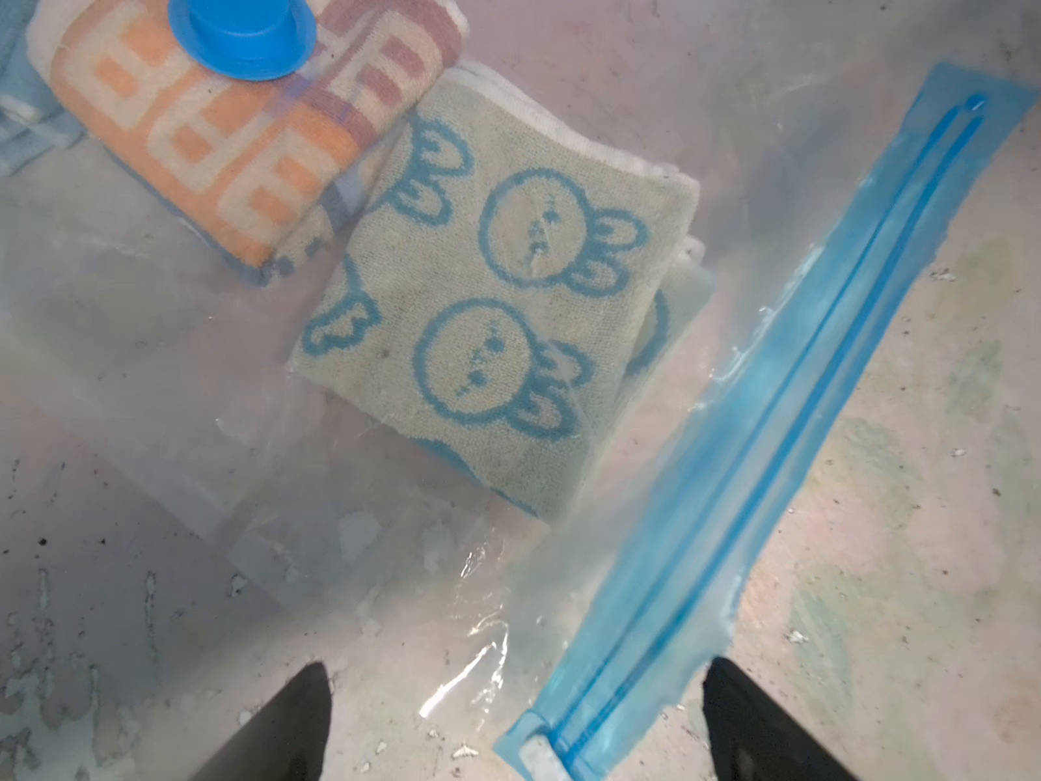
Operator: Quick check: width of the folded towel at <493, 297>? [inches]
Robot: About 5 in
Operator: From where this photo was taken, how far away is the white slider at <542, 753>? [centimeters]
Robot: About 18 cm
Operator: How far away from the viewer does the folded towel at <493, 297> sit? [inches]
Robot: About 7 in
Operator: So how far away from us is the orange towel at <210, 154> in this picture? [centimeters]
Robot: About 18 cm
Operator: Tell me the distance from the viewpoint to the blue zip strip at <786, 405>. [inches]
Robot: About 8 in
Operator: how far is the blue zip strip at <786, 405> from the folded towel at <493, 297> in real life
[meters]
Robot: About 0.14 m
